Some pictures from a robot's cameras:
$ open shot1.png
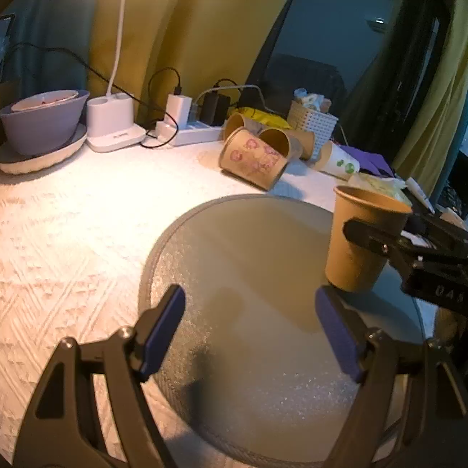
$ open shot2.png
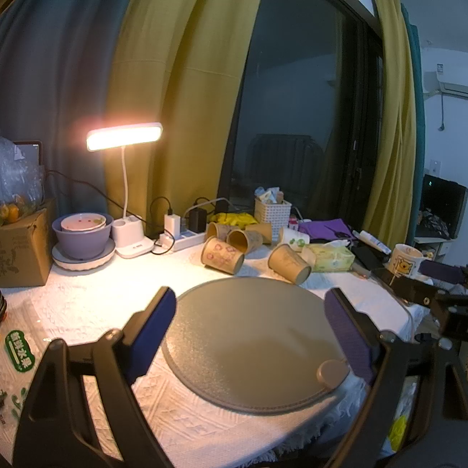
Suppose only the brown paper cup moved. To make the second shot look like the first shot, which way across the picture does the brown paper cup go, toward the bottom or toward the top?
Toward the top.

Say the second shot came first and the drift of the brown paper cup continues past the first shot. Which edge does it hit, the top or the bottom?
The top.

